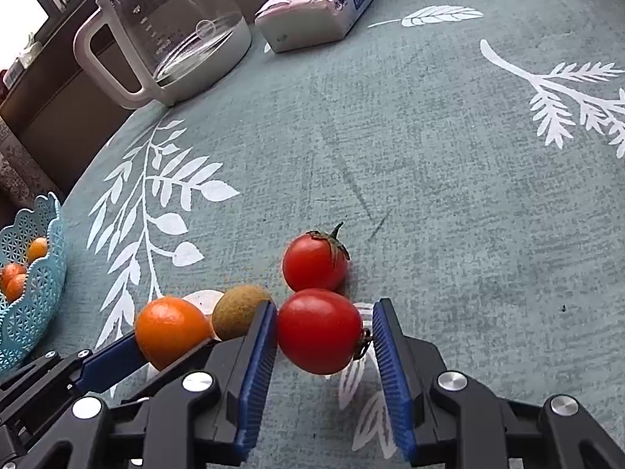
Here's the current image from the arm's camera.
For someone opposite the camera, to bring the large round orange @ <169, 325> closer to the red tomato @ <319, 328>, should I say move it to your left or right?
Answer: left
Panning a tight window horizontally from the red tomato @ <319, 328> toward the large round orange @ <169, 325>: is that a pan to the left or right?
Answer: left
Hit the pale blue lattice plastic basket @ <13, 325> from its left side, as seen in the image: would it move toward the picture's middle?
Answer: yes
